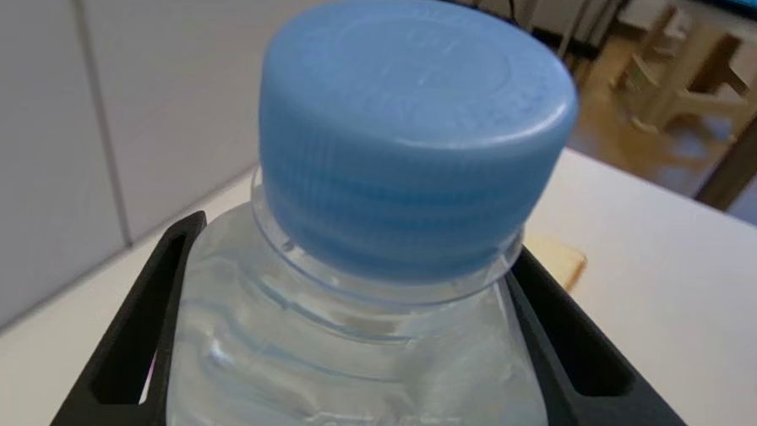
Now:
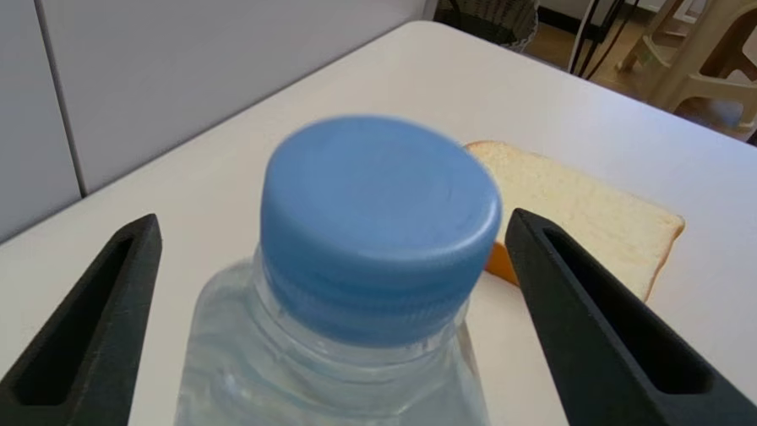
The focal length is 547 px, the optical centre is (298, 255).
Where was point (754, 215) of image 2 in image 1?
[656, 247]
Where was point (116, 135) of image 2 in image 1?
[152, 200]
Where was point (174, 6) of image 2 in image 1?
[195, 105]
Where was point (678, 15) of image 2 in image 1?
[669, 31]
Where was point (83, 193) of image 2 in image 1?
[127, 241]
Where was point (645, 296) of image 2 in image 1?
hidden
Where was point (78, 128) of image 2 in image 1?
[126, 198]
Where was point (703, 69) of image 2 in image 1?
[691, 86]
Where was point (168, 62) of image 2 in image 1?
[190, 143]
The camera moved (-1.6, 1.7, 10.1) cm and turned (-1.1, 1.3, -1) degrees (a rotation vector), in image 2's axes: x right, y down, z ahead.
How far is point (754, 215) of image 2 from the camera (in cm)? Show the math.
In image 1: (656, 247)
Lens distortion: small
Without the rotation = (656, 247) rotated by (1.1, -1.3, 1) degrees = (639, 243)
Disparity in x = 639 - 754 = -115 px
Pixels from centre = 639 - 298 = 341 px
Depth = (focal length * move right - pixels from centre * move ahead) / disparity = (547 * (-1.6) - 341 * 10.1) / (-115) = (-875.2 - 3444.1) / (-115) = -4319.3 / (-115) = 37.6 cm
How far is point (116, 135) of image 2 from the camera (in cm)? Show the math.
In image 1: (152, 200)
Lens distortion: small
Without the rotation = (152, 200) rotated by (1.1, -1.3, 1) degrees = (139, 186)
Disparity in y = 186 - 135 = 51 px
Pixels from centre = 186 - 255 = -69 px
Depth = (focal length * move down - pixels from centre * move ahead) / disparity = (547 * 1.7 - (-69) * 10.1) / 51 = (929.9 - (-696.9)) / 51 = 1626.8 / 51 = 31.9 cm
